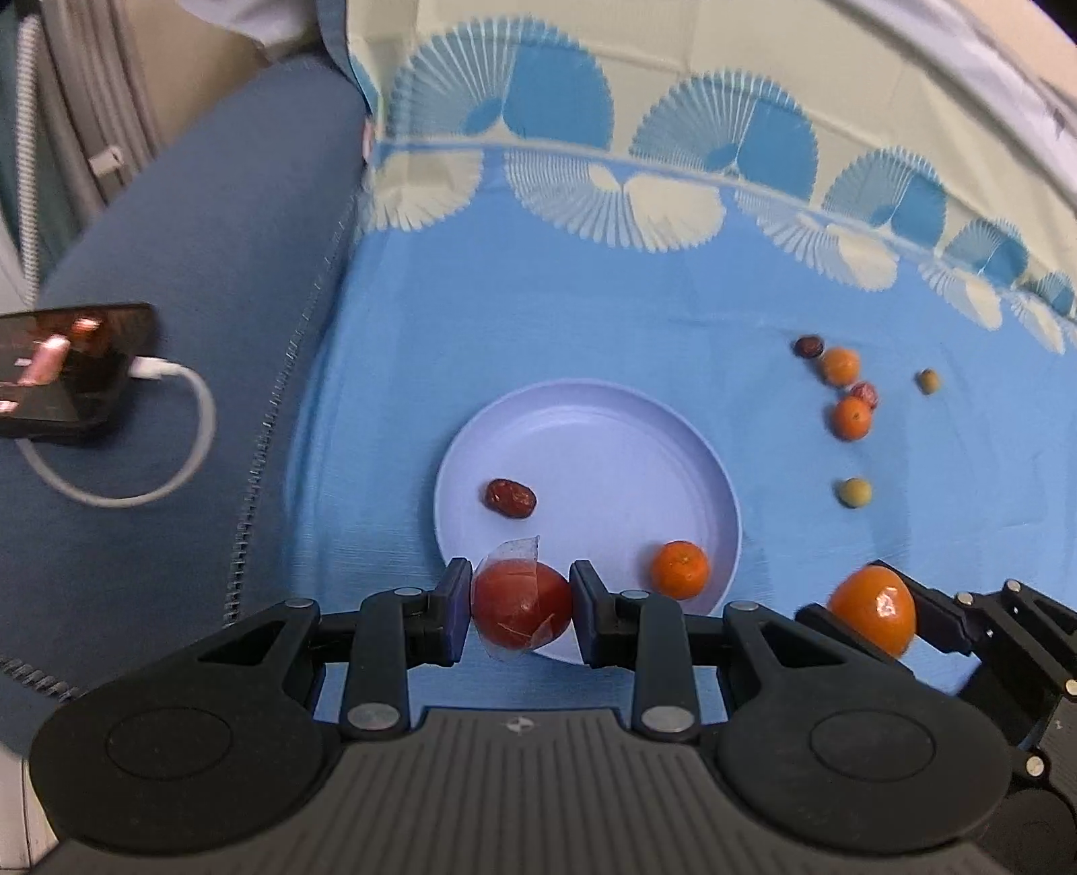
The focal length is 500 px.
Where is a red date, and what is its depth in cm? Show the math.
Location: (510, 499)
Edge pixels: (484, 487), (534, 509)
Size in pixels = √((534 − 484)² + (509 − 487)²) = 55 px
Physical size ≈ 3.4 cm
Depth = focal length × physical size / size in pixels = 500 × 3.4 / 55 = 30.9 cm
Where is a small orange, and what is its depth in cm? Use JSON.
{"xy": [679, 569], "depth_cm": 28.6}
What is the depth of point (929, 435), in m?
0.39
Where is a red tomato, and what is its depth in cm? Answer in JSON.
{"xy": [521, 605], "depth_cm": 12.8}
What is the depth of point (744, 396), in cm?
39.7
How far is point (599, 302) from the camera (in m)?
0.44
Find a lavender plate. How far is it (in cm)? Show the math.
Location: (606, 437)
Edge pixels: (446, 453), (738, 517)
Size in pixels = √((738 − 446)² + (517 − 453)²) = 299 px
Physical size ≈ 19.8 cm
Depth = focal length × physical size / size in pixels = 500 × 19.8 / 299 = 33.1 cm
